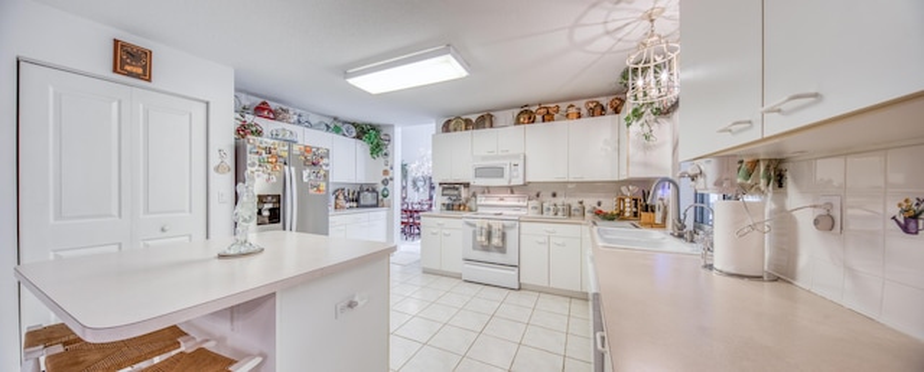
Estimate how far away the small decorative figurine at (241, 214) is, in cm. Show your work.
Edge pixels: (246, 172), (257, 253)
Actual span ≈ 38.1 cm
Span in the image = √((257 - 246)² + (253 - 172)²) = 82 px
Focal length ≈ 280 px
Depth = focal length × actual span / span in the image = 280 × 38.1 / 82 = 130.1 cm
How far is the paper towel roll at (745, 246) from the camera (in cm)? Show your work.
Edge pixels: (738, 200), (738, 275)
Actual span ≈ 28.5 cm
Span in the image = 275 - 200 = 75 px
Depth = focal length × actual span / span in the image = 280 × 28.5 / 75 = 106.4 cm
